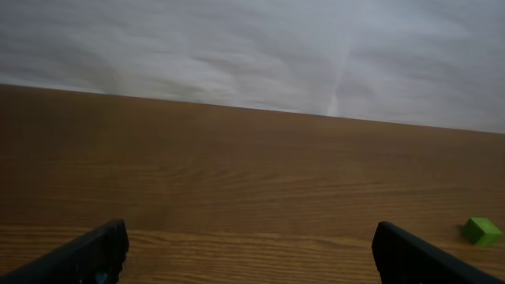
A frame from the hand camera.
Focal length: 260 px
Would the green cube remain out ahead of the end effector after it moves 0.4m forward? True or false? -> false
Q: lateral offset of the green cube from the end effector's fingertips. A rough figure will do. -> right 0.30m
